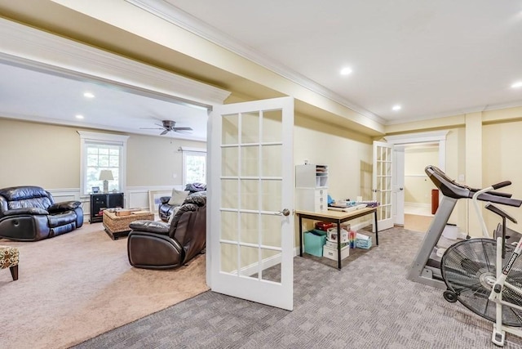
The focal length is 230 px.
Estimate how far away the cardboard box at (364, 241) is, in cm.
389.8
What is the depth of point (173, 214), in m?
3.066
